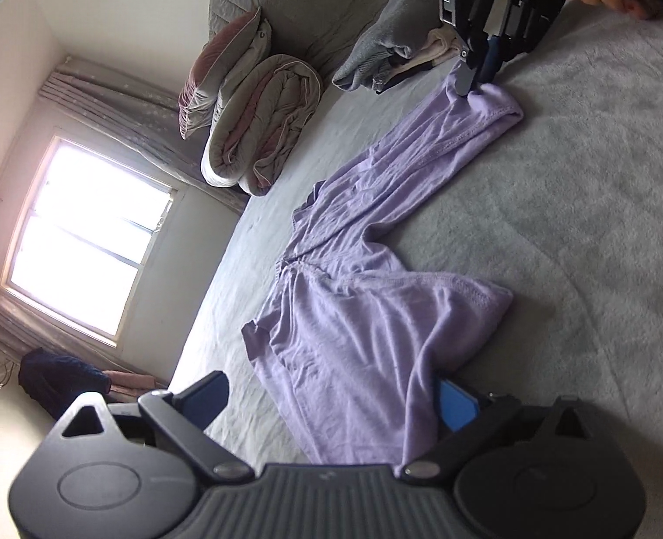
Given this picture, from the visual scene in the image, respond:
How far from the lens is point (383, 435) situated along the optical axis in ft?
0.507

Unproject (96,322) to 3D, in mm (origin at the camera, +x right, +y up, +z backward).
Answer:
(-2017, -412, -2252)

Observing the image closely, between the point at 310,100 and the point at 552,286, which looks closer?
the point at 552,286

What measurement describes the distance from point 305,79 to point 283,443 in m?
1.083

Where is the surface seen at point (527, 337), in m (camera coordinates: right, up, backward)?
(0.080, -0.026, -0.114)

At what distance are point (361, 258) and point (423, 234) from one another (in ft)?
0.207

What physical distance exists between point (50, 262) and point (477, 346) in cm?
313.1

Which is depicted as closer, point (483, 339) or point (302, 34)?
point (483, 339)

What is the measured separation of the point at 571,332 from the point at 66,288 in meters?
3.113

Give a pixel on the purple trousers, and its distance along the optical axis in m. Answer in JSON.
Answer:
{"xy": [362, 313], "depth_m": 0.221}

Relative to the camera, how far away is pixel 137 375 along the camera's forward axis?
7.034 ft

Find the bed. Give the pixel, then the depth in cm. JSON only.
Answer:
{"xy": [572, 251], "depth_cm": 10.9}

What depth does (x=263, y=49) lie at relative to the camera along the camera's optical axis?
971 mm

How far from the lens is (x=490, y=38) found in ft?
0.589

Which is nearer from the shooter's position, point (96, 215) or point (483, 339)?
point (483, 339)

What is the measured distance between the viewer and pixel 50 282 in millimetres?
2051

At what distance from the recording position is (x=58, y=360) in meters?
1.762

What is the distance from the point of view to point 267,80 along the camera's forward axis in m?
0.967

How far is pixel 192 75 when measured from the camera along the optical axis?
887 millimetres
